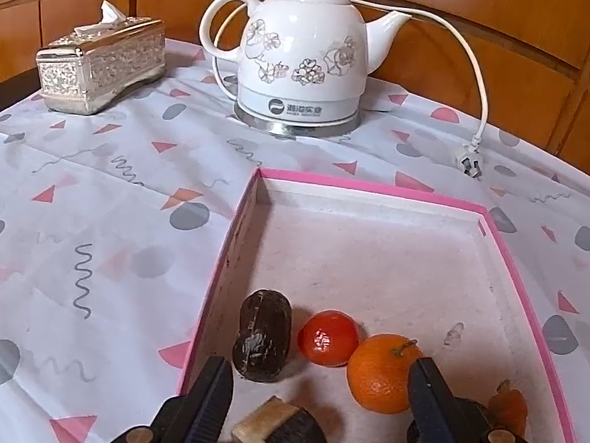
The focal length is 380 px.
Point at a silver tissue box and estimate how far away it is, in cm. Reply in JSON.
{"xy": [103, 61], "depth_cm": 36.1}
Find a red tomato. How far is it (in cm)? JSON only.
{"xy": [328, 337], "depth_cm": 17.9}
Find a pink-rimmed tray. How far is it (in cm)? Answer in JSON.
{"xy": [444, 276], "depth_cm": 25.5}
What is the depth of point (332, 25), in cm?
32.0
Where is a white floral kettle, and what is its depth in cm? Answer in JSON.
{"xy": [307, 46], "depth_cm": 32.4}
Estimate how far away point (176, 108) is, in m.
0.395
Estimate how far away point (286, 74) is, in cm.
34.0
